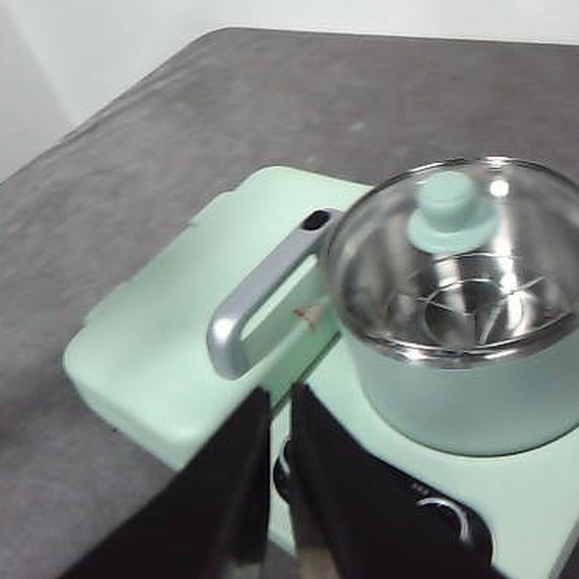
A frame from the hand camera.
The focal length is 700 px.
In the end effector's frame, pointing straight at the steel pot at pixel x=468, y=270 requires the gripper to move down.
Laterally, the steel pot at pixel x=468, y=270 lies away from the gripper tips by 0.108m right.
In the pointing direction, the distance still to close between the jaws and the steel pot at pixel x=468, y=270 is 0.263m.
